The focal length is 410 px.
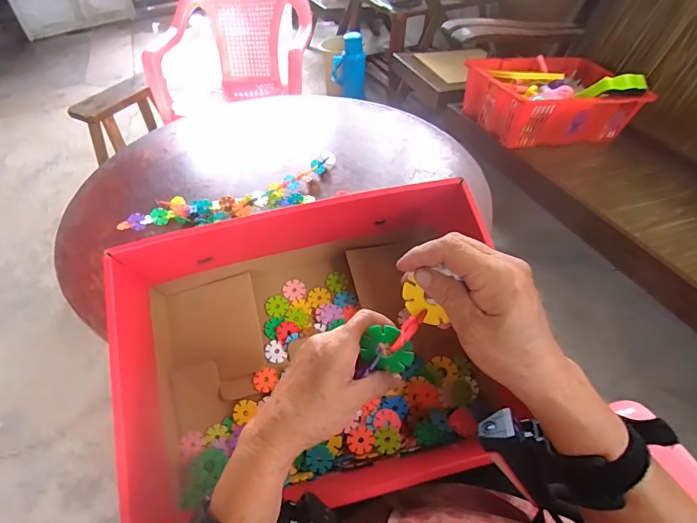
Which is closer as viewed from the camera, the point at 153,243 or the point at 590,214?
the point at 153,243

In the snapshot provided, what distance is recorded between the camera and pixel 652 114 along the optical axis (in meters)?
1.23

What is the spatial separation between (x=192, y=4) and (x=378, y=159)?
1.01 m

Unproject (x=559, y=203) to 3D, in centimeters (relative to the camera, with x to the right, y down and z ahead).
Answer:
(55.5, -15.3, 113.4)

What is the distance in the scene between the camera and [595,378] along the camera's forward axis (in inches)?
46.77

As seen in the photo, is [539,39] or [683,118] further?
[539,39]

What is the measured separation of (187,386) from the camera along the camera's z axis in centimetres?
51.0

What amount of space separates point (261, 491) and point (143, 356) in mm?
227

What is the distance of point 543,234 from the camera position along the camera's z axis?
1.38 m

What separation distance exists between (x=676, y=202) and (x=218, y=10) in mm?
1481

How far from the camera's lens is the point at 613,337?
1192mm

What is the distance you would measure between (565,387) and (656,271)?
2.747ft

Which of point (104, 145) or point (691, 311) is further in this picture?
point (104, 145)

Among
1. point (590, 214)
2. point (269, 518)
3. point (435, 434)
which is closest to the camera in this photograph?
point (269, 518)

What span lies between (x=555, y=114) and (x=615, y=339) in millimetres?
639

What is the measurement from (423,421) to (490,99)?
41.23 inches

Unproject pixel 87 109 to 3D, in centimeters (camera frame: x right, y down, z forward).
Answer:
(-87.8, -50.8, 131.6)

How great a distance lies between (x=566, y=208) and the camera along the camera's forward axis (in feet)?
3.65

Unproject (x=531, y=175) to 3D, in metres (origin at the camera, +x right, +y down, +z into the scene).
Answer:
(0.519, -0.247, 1.216)

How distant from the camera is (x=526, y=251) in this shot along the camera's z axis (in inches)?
54.77

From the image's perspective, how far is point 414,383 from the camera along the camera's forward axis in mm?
534

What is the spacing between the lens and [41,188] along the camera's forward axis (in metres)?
1.61

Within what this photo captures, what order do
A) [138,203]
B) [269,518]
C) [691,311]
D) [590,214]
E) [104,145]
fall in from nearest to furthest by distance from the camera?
[269,518] < [138,203] < [691,311] < [590,214] < [104,145]
